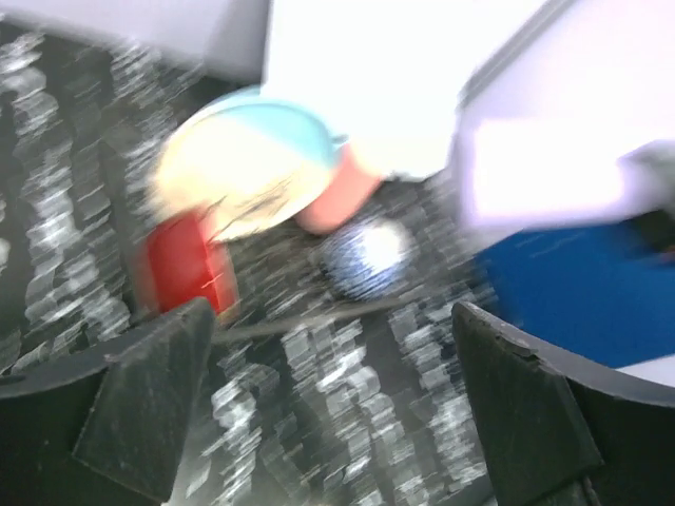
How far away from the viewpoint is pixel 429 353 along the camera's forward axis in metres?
0.619

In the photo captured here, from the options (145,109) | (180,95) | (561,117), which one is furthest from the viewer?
(561,117)

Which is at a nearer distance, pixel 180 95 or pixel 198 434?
pixel 198 434

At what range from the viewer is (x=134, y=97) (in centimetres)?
54.3

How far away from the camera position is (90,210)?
0.437m

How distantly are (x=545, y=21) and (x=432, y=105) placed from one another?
0.280 m

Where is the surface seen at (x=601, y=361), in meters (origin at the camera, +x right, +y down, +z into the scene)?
(0.436, 0.173, 0.675)

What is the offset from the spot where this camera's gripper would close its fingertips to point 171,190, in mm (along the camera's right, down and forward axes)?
(-165, -86, 258)

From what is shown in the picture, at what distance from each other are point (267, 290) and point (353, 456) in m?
0.220

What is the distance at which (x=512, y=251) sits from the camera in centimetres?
78.9

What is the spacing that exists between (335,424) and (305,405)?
0.044m

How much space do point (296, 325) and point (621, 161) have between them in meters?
0.371

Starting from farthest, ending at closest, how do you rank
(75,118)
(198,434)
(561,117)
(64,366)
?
(561,117) > (75,118) > (198,434) > (64,366)

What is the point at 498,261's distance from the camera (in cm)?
80.8

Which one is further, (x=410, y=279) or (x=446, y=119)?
(x=446, y=119)

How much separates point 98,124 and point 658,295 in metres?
0.820

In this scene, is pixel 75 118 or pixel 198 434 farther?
pixel 75 118

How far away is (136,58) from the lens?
0.579 m

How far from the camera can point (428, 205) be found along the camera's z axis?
32.38 inches

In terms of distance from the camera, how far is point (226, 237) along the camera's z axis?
510mm

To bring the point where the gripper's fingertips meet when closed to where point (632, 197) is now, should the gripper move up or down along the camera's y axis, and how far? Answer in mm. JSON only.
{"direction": "up", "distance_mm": 60}

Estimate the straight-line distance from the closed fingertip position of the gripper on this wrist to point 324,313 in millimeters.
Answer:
400

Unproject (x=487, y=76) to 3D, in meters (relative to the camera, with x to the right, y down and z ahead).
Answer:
(0.318, -0.386, 0.873)

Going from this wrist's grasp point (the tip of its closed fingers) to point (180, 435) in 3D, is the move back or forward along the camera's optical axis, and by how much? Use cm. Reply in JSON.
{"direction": "back", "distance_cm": 2.9}

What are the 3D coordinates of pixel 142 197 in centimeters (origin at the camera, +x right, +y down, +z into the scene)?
(-23.0, -6.9, 47.9)

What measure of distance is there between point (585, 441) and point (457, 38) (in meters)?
0.781

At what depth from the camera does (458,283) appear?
0.748m
